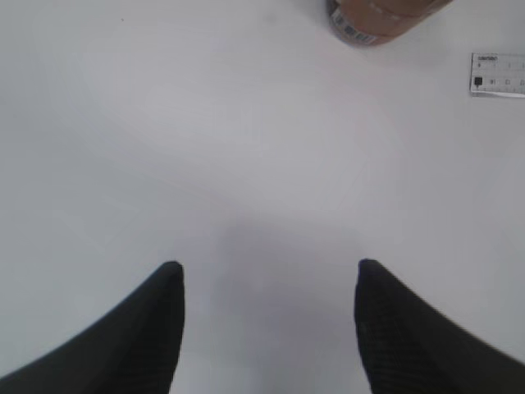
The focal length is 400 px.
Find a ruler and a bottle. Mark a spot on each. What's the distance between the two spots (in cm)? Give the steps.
Ruler: at (498, 74), depth ≈ 27.4 cm
Bottle: at (363, 22), depth ≈ 22.1 cm
Difference across the image ≈ 10.4 cm
Depth difference = 27.4 - 22.1 = 5.3 cm
Straight-line distance = √(difference across the image² + depth difference²) = √(10.4² + 5.3²) = 11.7 cm
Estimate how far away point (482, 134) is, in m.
0.277
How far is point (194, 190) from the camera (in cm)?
25.7
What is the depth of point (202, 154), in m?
0.256
